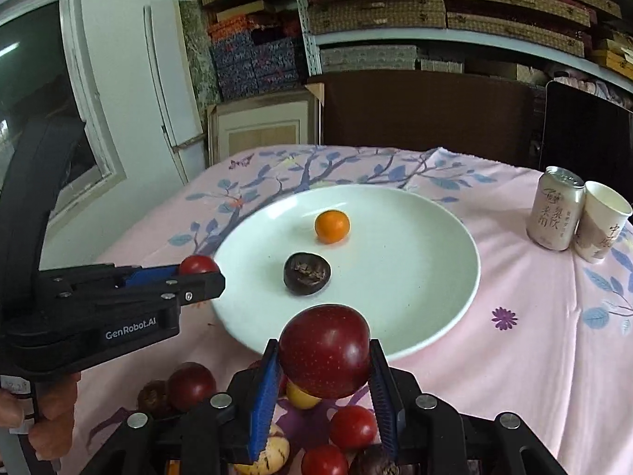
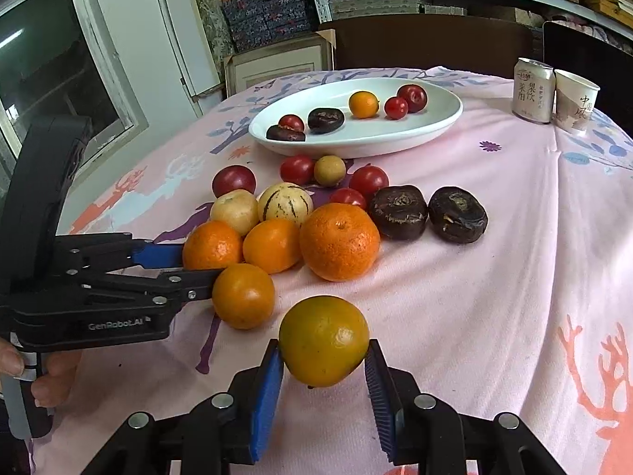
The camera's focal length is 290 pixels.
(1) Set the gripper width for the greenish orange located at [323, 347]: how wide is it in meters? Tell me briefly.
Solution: To grasp the greenish orange located at [323, 347], the gripper must open about 0.037 metres.
